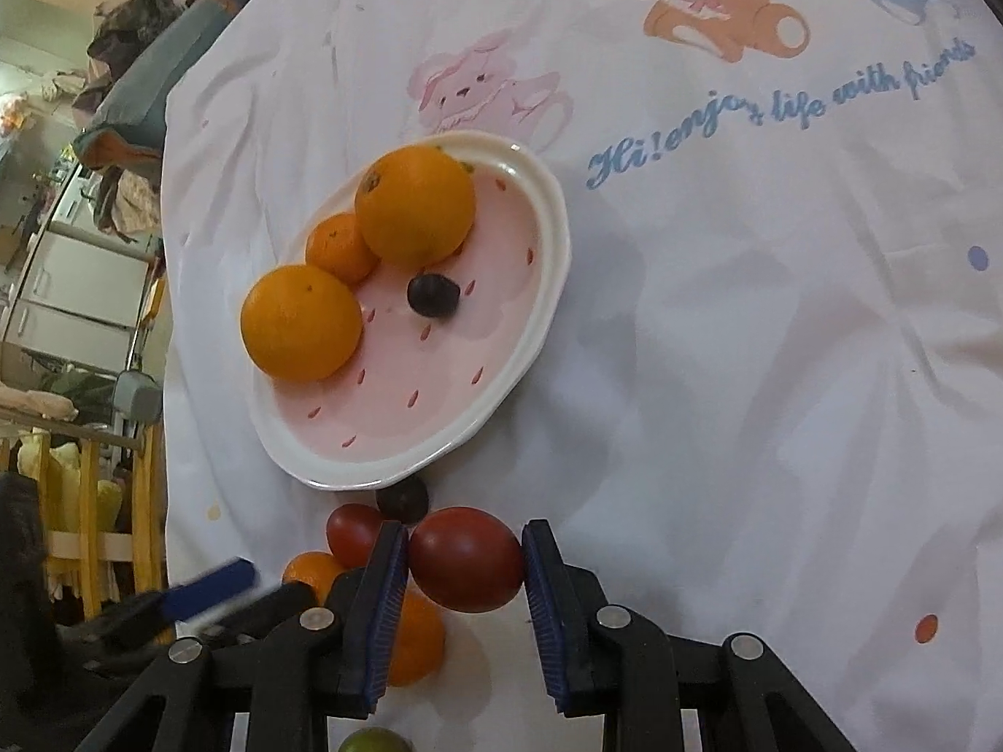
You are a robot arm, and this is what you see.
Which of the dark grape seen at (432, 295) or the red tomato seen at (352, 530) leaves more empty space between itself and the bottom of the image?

the dark grape

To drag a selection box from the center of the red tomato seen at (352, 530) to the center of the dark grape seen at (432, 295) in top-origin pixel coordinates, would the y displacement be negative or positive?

negative

